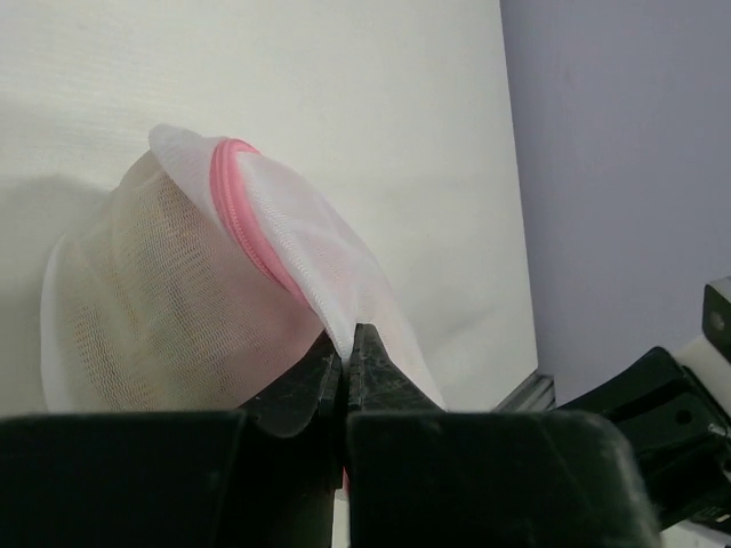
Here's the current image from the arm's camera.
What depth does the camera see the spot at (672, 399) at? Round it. about 23 centimeters
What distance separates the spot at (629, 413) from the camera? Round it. about 23 centimeters
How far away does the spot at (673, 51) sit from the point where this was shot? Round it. about 59 centimeters
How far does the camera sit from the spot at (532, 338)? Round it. about 71 centimeters
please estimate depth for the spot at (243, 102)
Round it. about 30 centimeters
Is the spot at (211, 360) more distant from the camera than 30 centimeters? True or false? false
